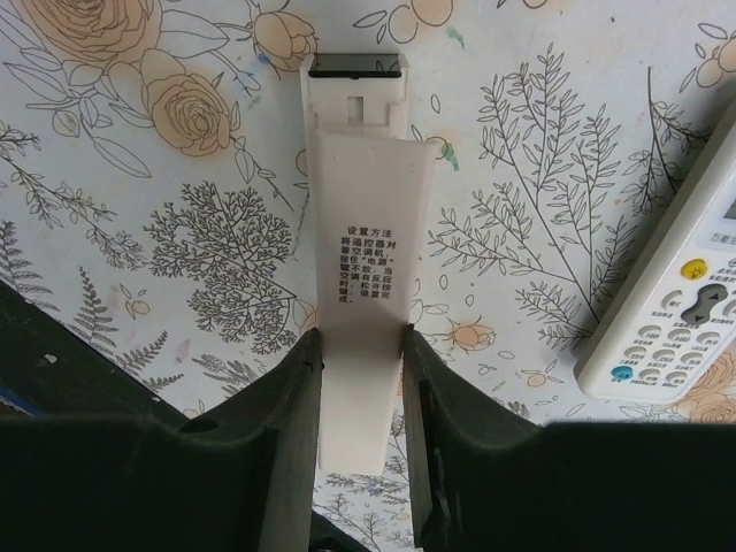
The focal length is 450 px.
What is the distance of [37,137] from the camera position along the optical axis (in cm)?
15.0

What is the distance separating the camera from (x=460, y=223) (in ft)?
0.559

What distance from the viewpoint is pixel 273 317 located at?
0.198m

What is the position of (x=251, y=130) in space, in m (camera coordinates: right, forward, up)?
(-0.039, 0.149, 0.050)

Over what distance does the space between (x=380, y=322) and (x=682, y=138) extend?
4.72 inches

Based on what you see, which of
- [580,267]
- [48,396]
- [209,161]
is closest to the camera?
[209,161]

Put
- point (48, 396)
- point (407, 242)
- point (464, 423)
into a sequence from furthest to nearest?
point (48, 396) > point (407, 242) > point (464, 423)

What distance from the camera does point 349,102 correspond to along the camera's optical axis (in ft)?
0.399

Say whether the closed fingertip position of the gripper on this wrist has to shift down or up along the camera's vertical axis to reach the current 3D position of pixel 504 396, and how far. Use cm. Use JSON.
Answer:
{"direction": "down", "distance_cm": 4.0}

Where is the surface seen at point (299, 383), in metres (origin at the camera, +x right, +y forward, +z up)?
(-0.015, 0.096, -0.022)

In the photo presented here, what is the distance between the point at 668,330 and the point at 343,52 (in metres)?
0.156

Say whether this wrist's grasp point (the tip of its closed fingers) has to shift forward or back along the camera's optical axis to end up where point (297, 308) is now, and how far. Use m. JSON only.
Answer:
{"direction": "forward", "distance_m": 0.045}

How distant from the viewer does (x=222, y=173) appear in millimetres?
158

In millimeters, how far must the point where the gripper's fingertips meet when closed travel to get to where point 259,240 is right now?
59

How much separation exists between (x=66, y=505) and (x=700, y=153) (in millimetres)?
181

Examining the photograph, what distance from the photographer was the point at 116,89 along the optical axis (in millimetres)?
141

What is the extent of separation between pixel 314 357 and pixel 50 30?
0.123 meters

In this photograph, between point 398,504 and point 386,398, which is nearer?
point 386,398

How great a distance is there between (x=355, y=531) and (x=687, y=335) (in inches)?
9.82

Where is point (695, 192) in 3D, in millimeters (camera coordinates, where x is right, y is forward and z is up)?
(105, 144, 28)

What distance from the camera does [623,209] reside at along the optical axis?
16.7 cm

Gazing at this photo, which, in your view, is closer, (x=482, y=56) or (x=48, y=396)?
(x=482, y=56)

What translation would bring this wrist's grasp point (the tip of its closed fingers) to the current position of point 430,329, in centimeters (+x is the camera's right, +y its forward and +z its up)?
(2.9, 5.3, -0.2)

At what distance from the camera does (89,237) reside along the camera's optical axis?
0.173 meters

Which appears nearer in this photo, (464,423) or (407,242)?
(464,423)

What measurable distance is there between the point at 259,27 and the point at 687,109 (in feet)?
0.453

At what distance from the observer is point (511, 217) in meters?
0.169
